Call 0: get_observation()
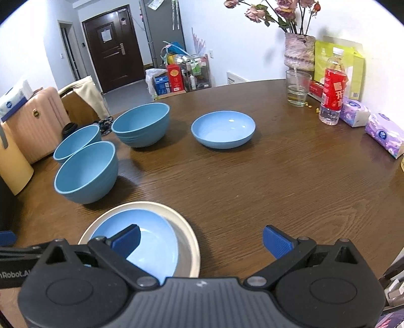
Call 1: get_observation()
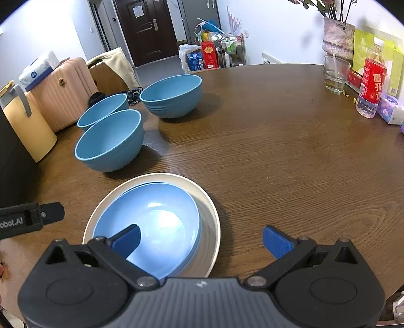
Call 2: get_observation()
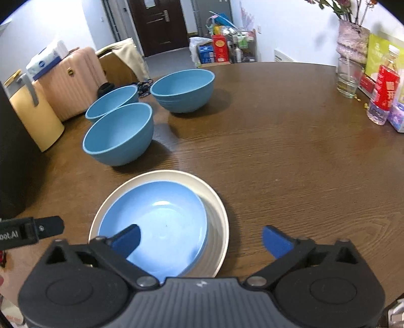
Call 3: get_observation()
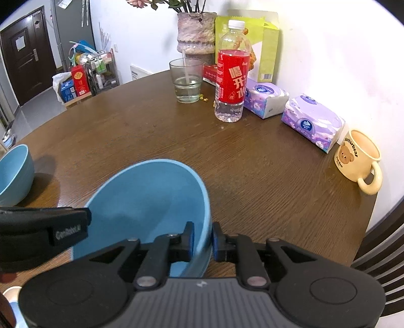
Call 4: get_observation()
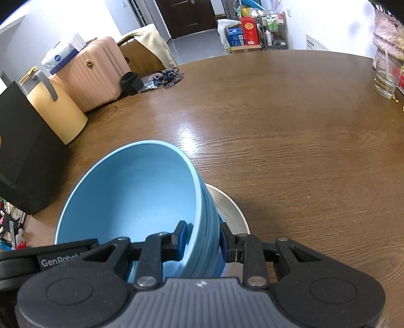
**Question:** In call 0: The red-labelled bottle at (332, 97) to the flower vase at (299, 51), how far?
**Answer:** 11.5 inches

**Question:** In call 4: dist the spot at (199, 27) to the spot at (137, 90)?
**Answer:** 176.4 inches

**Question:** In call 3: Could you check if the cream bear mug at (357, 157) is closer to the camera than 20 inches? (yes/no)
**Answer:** Yes

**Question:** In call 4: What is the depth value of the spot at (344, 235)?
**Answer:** 7.6 inches

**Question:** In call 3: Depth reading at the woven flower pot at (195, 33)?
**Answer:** 17.3 inches

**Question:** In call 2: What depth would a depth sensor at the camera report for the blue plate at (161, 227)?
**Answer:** 9.7 inches

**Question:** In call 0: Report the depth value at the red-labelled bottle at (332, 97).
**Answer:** 14.8 inches

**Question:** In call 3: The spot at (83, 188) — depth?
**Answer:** 11.5 inches

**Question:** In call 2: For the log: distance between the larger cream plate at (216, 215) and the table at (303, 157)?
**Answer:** 7.5 inches

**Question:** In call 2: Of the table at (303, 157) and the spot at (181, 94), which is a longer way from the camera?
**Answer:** The spot at (181, 94)

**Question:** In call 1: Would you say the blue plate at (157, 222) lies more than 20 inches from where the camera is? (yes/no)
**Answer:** No

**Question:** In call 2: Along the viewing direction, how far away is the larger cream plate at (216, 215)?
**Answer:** 9.3 inches

